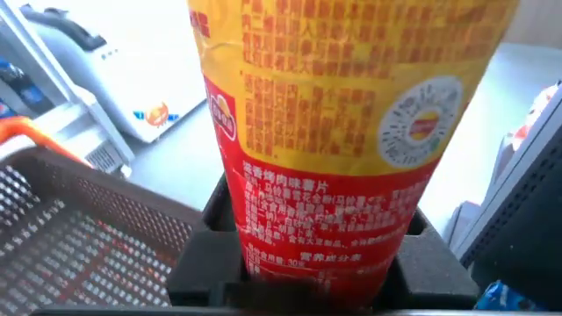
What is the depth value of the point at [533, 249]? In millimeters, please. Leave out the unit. 458
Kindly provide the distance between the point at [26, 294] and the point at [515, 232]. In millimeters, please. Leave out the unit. 712
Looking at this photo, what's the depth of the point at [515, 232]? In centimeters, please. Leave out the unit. 47.7
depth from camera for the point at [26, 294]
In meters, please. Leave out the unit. 0.339
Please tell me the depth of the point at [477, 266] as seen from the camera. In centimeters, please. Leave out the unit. 56.7
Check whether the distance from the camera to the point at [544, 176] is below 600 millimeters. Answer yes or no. Yes.
